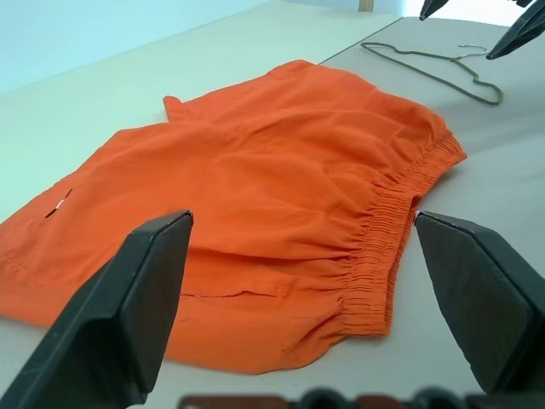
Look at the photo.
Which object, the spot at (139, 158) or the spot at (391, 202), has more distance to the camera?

The spot at (139, 158).

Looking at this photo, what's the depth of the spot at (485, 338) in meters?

Around 0.070 m.

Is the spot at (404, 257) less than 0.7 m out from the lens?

Yes.

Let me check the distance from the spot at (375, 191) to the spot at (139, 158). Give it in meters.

Around 0.233 m.

